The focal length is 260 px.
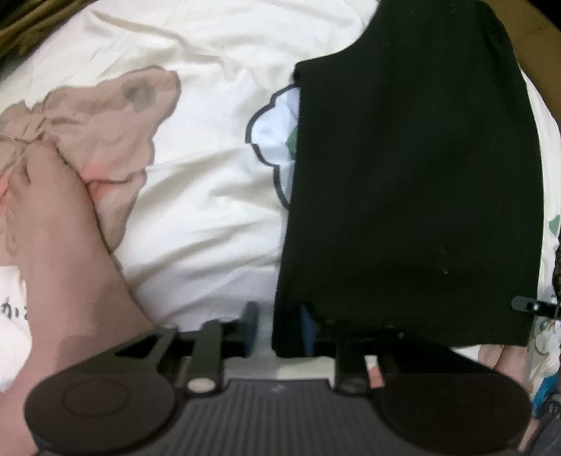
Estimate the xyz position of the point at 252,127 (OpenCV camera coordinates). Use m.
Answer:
(-0.026, -0.114, 0.235)

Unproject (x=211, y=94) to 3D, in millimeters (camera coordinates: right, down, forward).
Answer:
(-69, -152, 226)

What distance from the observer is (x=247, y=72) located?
0.749ft

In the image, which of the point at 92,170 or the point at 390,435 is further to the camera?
the point at 92,170

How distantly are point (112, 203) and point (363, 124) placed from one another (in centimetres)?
25.3

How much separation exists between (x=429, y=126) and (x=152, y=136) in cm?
27.4

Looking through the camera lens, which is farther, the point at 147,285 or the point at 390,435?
the point at 147,285

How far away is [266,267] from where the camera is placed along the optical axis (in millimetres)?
248

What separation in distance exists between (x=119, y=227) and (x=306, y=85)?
0.228 m

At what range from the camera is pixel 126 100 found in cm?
20.6

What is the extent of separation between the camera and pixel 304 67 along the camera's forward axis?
8.76 inches

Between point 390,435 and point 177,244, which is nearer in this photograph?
point 390,435

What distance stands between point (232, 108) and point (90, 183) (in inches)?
6.50

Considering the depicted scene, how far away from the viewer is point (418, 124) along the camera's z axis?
21.2cm

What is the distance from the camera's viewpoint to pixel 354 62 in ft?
0.703

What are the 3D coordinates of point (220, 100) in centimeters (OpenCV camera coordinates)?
(-5.9, -14.4, 22.8)

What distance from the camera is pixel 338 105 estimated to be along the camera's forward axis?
21.5cm

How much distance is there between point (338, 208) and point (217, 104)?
0.157 metres

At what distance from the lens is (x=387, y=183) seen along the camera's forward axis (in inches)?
8.59

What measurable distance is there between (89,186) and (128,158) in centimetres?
5.3

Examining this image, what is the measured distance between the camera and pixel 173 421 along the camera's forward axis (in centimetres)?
4.3
